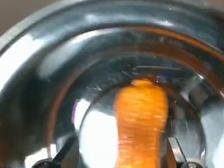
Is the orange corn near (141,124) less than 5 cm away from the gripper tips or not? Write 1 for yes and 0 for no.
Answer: 1
